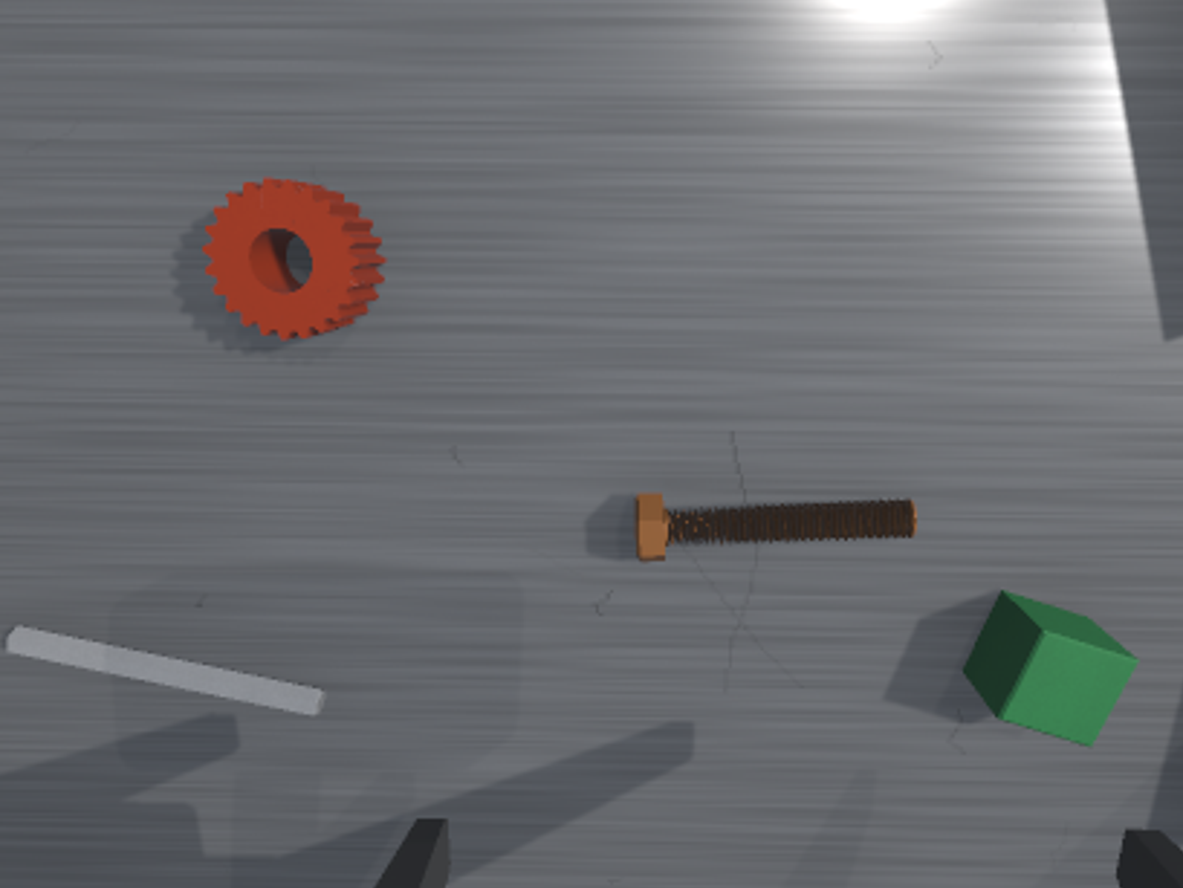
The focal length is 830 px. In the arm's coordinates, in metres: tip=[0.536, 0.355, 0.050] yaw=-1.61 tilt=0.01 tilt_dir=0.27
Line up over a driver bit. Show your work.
Driver bit: pixel (166, 669)
Spot straight below the gripper: (735, 632)
Offset right in the image ≈ -0.121 m
Offset up in the image ≈ -0.008 m
Image right, in the arm's axes = (cos(yaw), sin(yaw)) = (cos(-1.61), sin(-1.61)) = (-0.039, -0.999)
Image up, in the arm's axes = (-sin(yaw), cos(yaw)) = (0.999, -0.039)
Move = offset right × image right + offset up × image up = -0.121 × (-0.039, -0.999) + (-0.008) × (0.999, -0.039) = (-0.003, 0.121) m
Goal = tip + move = (0.536, 0.355) + (-0.003, 0.121) = (0.533, 0.476) m
Distance to move = √((-0.003)² + 0.121²) = 0.121 m
Lined up to begin with (within 0.02 m)? 0.121 ≥ 0.02, so no
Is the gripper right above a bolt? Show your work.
Bolt: pixel (767, 522)
Spot straight below the gripper: (735, 632)
Offset right in the image ≈ 0.005 m
Offset up in the image ≈ 0.028 m
Image right, in the arm's axes = (cos(yaw), sin(yaw)) = (cos(-1.61), sin(-1.61)) = (-0.039, -0.999)
Image up, in the arm's axes = (-sin(yaw), cos(yaw)) = (0.999, -0.039)
Move = offset right × image right + offset up × image up = 0.005 × (-0.039, -0.999) + 0.028 × (0.999, -0.039) = (0.028, -0.006) m
Goal = tip + move = (0.536, 0.355) + (0.028, -0.006) = (0.564, 0.349) m
Distance to move = √(0.028² + (-0.006)²) = 0.029 m
Lined up (within 0.02 m)? 0.029 ≥ 0.02, so no
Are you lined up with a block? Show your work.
Block: pixel (1048, 669)
Spot straight below the gripper: (735, 632)
Offset right in the image ≈ 0.057 m
Offset up in the image ≈ 0.003 m
Image right, in the arm's axes = (cos(yaw), sin(yaw)) = (cos(-1.61), sin(-1.61)) = (-0.039, -0.999)
Image up, in the arm's axes = (-sin(yaw), cos(yaw)) = (0.999, -0.039)
Move = offset right × image right + offset up × image up = 0.057 × (-0.039, -0.999) + 0.003 × (0.999, -0.039) = (0.001, -0.057) m
Goal = tip + move = (0.536, 0.355) + (0.001, -0.057) = (0.537, 0.298) m
Distance to move = √(0.001² + (-0.057)²) = 0.057 m
Lined up (within 0.02 m)? 0.057 ≥ 0.02, so no
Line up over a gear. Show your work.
Gear: pixel (267, 270)
Spot straight below the gripper: (735, 632)
Offset right in the image ≈ -0.088 m
Offset up in the image ≈ 0.075 m
Image right, in the arm's axes = (cos(yaw), sin(yaw)) = (cos(-1.61), sin(-1.61)) = (-0.039, -0.999)
Image up, in the arm's axes = (-sin(yaw), cos(yaw)) = (0.999, -0.039)
Move = offset right × image right + offset up × image up = -0.088 × (-0.039, -0.999) + 0.075 × (0.999, -0.039) = (0.078, 0.085) m
Goal = tip + move = (0.536, 0.355) + (0.078, 0.085) = (0.614, 0.440) m
Distance to move = √(0.078² + 0.085²) = 0.115 m
Lined up to begin with (within 0.02 m)? 0.115 ≥ 0.02, so no
